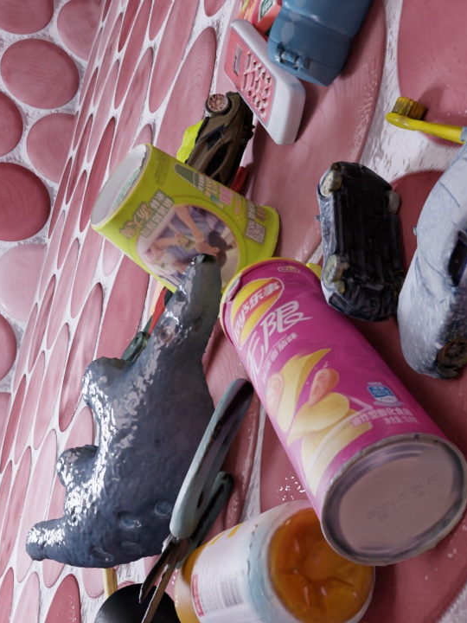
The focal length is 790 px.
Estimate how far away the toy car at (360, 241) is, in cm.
45.6
